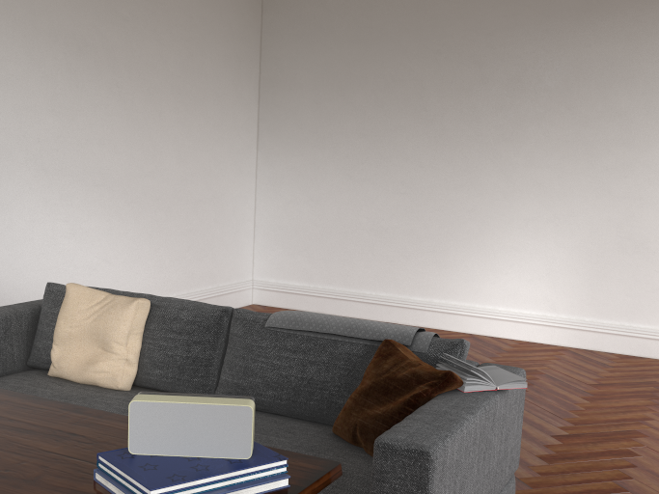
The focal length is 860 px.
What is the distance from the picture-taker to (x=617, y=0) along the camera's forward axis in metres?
6.85

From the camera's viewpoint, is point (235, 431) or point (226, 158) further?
point (226, 158)

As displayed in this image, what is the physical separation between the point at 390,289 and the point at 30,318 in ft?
13.5

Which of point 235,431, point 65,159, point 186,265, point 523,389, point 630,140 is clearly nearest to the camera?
point 235,431

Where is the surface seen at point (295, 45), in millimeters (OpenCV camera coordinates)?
(-315, -1870, 8093)

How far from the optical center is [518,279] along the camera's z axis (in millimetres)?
7338

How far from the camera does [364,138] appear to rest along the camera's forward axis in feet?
25.8

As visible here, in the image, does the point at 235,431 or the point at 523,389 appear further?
the point at 523,389

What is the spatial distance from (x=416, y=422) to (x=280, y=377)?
3.41ft

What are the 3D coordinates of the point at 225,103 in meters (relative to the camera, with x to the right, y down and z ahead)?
(-0.94, -1.29, 7.78)

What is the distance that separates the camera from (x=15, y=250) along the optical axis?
222 inches

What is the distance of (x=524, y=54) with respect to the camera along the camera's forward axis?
7.19 metres

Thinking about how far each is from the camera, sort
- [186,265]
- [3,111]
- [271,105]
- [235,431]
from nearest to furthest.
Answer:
[235,431], [3,111], [186,265], [271,105]

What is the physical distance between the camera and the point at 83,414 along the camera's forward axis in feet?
7.62

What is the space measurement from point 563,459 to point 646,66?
12.2 feet

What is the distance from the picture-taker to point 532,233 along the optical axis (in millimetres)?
7261

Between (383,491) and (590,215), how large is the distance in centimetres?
500

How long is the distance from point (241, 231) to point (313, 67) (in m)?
1.67

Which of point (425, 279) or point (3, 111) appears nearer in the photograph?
point (3, 111)

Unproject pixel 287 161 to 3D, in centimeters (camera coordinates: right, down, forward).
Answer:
(-41, -81, 822)

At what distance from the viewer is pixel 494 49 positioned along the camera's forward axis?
7294 mm

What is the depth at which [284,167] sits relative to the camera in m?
8.23

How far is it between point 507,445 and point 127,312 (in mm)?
1789
